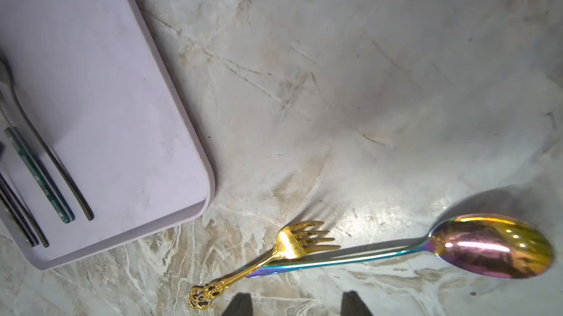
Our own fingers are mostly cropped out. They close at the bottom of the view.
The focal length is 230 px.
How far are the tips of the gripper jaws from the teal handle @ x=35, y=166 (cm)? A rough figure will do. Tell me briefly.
35 centimetres away.
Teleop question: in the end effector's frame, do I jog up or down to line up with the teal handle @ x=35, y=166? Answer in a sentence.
Move the gripper down.
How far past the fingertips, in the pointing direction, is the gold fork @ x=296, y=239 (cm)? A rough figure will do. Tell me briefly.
Something like 8 centimetres.
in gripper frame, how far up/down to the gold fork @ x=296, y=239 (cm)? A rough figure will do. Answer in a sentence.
Shift 4 centimetres down.
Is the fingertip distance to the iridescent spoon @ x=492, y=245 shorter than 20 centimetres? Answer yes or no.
Yes
